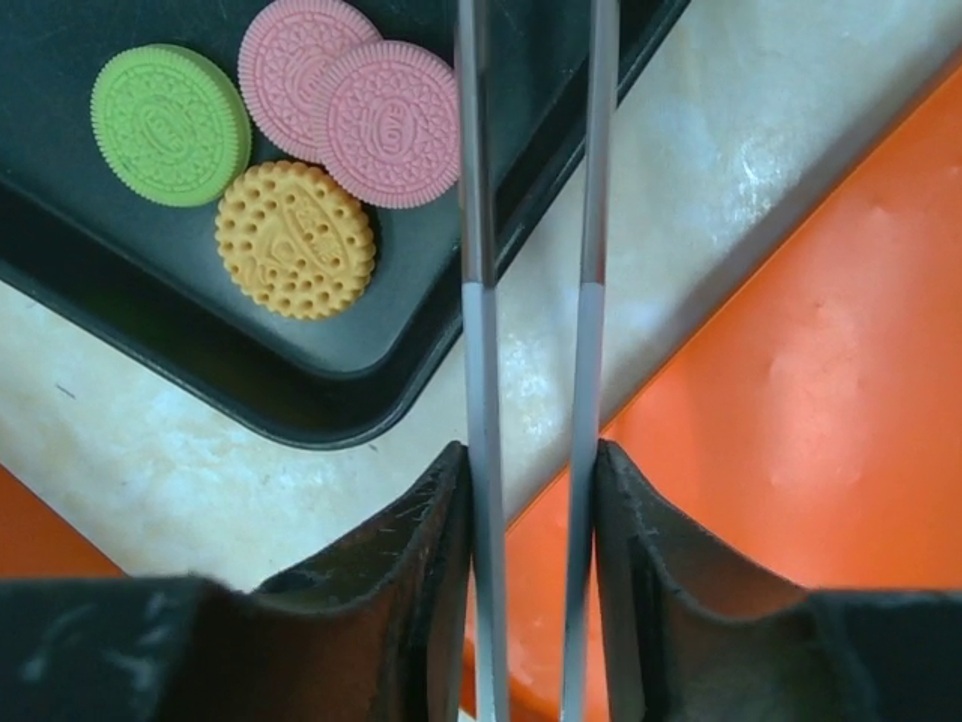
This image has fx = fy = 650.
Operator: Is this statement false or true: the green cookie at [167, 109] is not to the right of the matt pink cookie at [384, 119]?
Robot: True
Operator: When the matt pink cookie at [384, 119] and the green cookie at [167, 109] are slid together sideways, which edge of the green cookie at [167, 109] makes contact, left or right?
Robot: Right
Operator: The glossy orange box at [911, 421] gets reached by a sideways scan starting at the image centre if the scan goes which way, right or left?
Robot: Right
